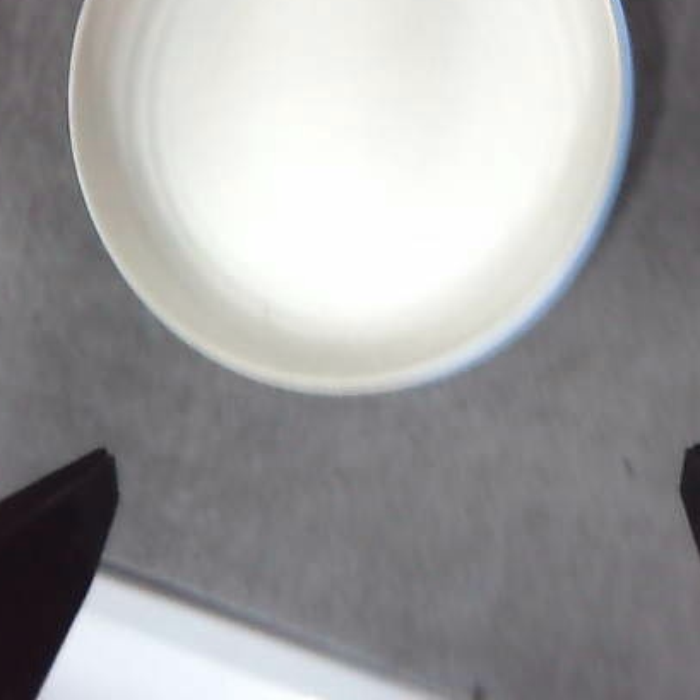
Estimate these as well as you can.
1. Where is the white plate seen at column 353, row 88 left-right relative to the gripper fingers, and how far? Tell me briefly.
It comes to 18 millimeters left.
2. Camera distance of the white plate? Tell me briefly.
I'd estimate 300 millimeters.
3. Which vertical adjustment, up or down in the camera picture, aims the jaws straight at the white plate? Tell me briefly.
It's up.
